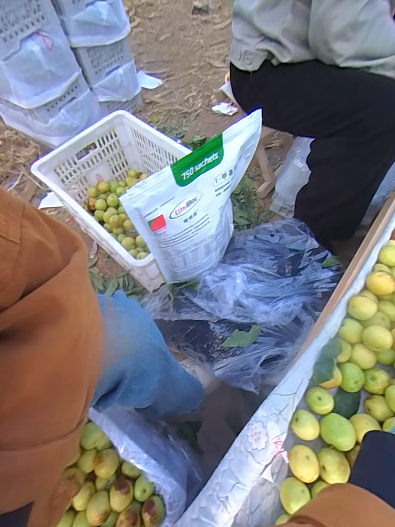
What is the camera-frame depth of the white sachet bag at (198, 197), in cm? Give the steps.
Edges: (120, 202), (261, 114)
Physical size across the view ≈ 32.6 cm
Apparent size = √((261 - 120)² + (202 - 114)²) = 166 px
Focal length ≈ 240 px
Depth = focal length · physical size / apparent size = 240 · 32.6 / 166 = 47.1 cm
